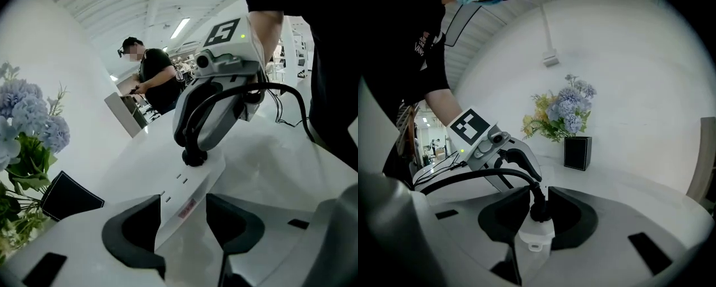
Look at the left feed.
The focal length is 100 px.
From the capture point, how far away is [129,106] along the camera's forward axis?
110.9cm

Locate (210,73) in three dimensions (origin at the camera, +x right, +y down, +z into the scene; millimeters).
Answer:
(45, -104, 125)

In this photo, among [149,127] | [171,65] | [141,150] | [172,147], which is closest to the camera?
[172,147]

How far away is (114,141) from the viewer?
0.63 meters

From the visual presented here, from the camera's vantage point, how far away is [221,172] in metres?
0.14

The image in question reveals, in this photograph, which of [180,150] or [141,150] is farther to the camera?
[141,150]

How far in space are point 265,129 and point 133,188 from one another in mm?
308

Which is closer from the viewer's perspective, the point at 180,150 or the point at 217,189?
the point at 217,189

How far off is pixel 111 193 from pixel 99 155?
29.5 cm

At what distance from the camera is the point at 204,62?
4.60 inches

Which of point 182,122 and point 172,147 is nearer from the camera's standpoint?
point 182,122

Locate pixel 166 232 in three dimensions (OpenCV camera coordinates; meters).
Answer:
(-0.017, 0.107, 0.094)

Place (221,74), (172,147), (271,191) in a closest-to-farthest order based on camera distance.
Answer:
(271,191)
(221,74)
(172,147)

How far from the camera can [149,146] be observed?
1.049 ft

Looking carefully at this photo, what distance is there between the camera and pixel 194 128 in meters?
0.11

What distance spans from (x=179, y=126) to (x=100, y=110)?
81.9 cm

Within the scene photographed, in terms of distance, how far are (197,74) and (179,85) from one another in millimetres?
1084

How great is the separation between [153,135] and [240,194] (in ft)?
1.11

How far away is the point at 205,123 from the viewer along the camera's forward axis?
9.9 centimetres

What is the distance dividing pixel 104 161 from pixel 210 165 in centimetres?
50.8

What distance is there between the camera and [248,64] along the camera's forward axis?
89 millimetres

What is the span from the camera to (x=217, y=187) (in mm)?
127

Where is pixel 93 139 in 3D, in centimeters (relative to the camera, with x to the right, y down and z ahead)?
(-43.4, -2.3, 41.9)
